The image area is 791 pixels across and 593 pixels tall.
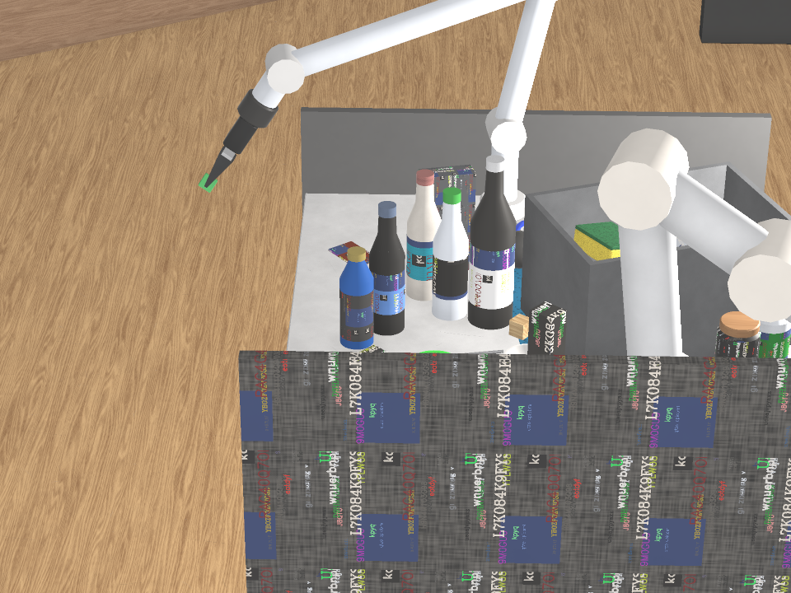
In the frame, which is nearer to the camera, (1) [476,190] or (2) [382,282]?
(2) [382,282]

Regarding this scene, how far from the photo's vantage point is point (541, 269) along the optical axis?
3.467 metres

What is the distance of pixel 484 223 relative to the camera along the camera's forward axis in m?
3.441

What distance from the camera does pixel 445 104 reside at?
632.6 centimetres

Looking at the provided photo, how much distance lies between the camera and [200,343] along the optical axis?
16.722ft

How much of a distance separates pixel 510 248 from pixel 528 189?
0.575 m

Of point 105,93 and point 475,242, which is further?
point 105,93

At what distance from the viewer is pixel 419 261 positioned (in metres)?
3.576

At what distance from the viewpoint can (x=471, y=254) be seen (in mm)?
3484

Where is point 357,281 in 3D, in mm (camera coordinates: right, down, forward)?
(-62, -25, 3411)

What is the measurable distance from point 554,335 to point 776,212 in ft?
1.586

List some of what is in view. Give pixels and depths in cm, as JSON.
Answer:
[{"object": "block", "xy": [519, 326], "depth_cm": 349.2}]

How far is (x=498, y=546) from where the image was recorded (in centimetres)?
281.0

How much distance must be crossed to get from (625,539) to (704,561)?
0.112m

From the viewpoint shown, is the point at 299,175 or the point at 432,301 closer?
the point at 432,301

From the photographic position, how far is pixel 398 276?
136.29 inches

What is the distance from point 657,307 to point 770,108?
3385 millimetres

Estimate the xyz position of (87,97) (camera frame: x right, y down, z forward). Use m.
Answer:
(-0.934, -0.604, 6.351)
